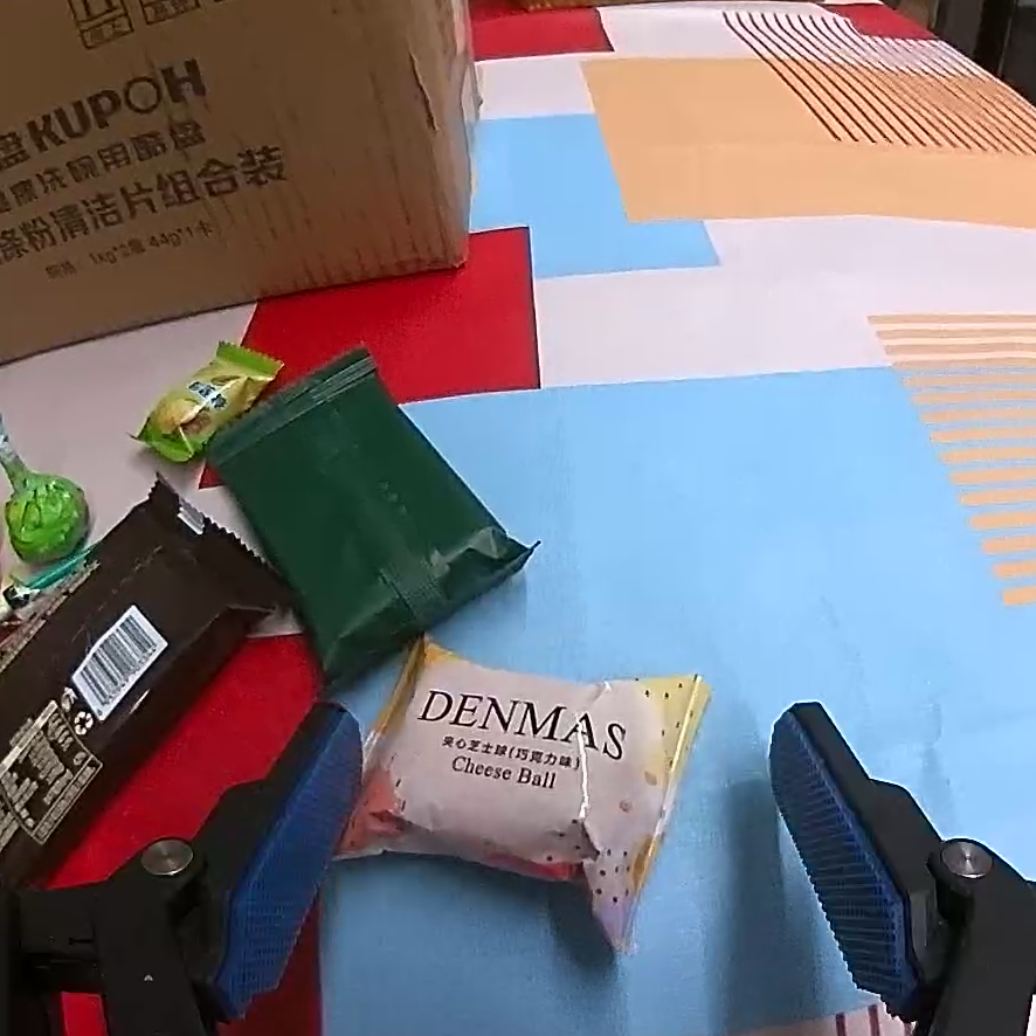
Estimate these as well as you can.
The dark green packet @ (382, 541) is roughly two inches across.
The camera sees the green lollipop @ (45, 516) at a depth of six inches.
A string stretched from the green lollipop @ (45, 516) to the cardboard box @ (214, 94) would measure five inches.
